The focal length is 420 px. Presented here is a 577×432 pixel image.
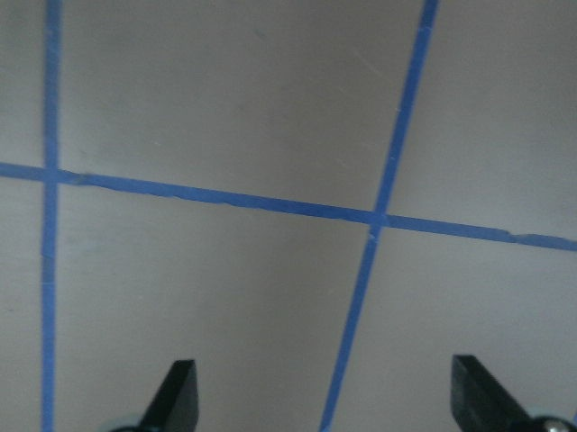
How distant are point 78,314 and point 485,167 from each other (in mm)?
333

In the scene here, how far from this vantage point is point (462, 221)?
1.066 ft

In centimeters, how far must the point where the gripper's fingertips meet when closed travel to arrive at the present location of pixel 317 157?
17.4

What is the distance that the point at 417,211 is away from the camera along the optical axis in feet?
1.048

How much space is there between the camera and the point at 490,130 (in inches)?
11.98

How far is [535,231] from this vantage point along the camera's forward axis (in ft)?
1.088

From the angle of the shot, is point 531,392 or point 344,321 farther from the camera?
point 531,392

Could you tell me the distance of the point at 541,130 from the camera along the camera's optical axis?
1.006 ft

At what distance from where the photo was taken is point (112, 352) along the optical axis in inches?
13.35

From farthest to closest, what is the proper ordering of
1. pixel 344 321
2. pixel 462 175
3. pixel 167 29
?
1. pixel 344 321
2. pixel 462 175
3. pixel 167 29

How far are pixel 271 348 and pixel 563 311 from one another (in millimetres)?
252

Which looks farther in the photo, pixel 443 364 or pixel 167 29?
pixel 443 364

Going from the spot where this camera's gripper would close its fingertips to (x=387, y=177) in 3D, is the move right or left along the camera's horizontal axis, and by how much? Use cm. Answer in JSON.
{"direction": "right", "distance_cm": 5.9}

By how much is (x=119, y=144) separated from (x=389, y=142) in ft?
0.625

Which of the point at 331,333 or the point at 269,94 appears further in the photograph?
the point at 331,333

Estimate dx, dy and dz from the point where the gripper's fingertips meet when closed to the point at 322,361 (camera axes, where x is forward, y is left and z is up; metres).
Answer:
(0.196, -0.014, -0.066)

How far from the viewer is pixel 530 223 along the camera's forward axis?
32.9 centimetres

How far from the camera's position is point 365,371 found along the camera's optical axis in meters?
0.362

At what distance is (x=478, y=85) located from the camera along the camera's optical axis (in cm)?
29.4

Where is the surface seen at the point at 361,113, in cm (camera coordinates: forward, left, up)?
(29.4, -4.8, 7.0)

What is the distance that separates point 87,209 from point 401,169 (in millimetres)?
232

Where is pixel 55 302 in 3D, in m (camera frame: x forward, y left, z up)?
(0.323, 0.185, -0.070)

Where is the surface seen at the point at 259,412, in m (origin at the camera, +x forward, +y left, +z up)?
(0.367, 0.031, -0.176)

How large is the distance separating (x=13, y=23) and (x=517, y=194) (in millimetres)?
371

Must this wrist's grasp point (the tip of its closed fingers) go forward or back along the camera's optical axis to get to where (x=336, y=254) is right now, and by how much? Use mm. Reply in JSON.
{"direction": "forward", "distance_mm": 166}

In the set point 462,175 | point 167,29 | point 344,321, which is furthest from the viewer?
point 344,321

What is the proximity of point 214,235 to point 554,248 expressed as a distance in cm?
27.3
